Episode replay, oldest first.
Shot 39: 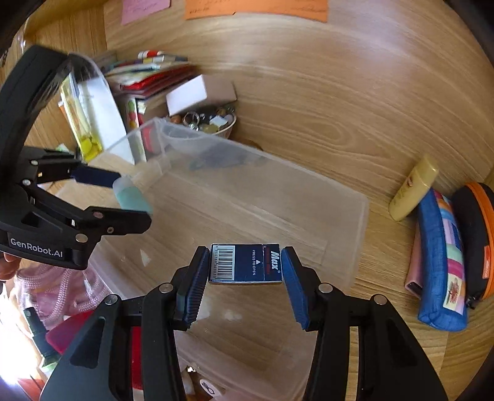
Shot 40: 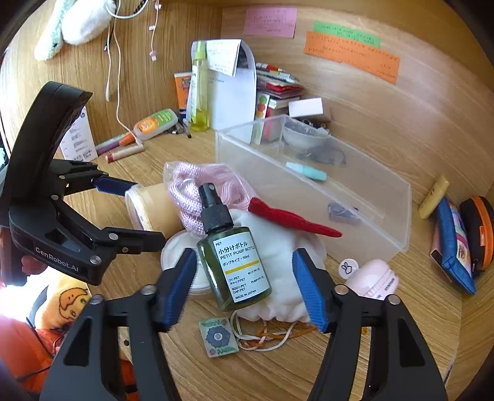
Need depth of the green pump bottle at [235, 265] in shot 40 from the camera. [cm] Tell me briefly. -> Somewhere near 11.6 cm.
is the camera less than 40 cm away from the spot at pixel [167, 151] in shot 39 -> Yes
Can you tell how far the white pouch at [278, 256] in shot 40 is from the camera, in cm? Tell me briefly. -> I'd say 14.6 cm.
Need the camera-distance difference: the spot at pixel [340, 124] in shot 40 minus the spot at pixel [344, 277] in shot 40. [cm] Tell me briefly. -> 19.4 cm more distance.
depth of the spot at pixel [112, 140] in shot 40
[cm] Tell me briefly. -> That's 34.1 cm.
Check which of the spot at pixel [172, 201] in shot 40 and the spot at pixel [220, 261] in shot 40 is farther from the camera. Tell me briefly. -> The spot at pixel [172, 201] in shot 40, it's more distant.
